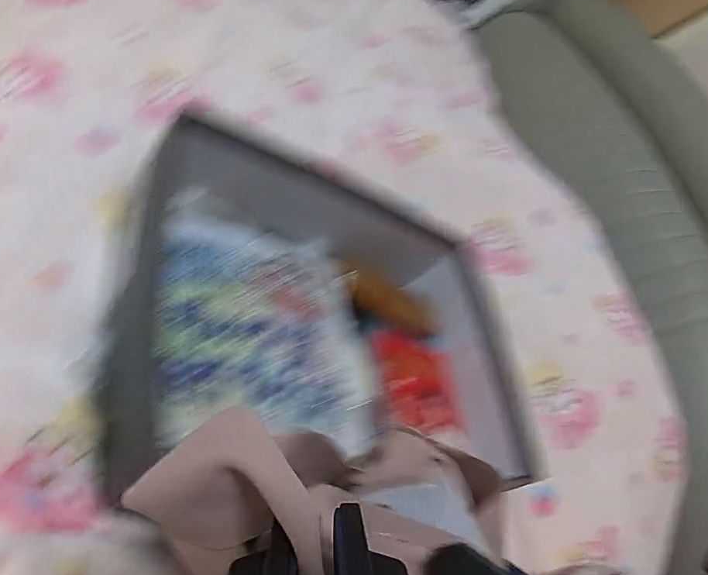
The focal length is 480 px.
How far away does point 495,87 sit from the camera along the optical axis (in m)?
1.075

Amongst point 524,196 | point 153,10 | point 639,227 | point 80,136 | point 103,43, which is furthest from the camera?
point 639,227

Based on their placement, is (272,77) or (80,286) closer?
(80,286)

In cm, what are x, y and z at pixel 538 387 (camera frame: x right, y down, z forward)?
(19.8, 9.9, 47.4)

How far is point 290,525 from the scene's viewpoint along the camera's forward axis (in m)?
0.096

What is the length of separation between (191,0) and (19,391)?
1.722ft

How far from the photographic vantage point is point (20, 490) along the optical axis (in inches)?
7.31

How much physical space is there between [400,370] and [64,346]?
0.265 metres

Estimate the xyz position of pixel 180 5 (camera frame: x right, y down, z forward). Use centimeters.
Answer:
(-20.0, -36.7, 49.6)

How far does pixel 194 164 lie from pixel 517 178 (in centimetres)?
48.2

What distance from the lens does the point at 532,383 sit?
18.77 inches

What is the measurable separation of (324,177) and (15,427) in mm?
280

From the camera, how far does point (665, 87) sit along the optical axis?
0.823m

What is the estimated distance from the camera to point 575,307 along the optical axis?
0.560 m

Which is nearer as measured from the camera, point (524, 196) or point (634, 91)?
point (524, 196)

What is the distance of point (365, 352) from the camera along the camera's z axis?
1.242ft

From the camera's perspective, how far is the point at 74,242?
0.961 feet

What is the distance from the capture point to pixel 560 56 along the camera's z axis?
101.7 centimetres

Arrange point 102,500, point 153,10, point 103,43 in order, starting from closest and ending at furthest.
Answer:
point 102,500, point 103,43, point 153,10

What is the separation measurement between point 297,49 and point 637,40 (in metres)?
0.840

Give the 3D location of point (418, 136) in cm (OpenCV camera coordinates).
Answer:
(8.8, -20.7, 62.0)

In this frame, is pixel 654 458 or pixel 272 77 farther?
pixel 272 77

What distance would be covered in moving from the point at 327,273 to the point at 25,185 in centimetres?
24.4
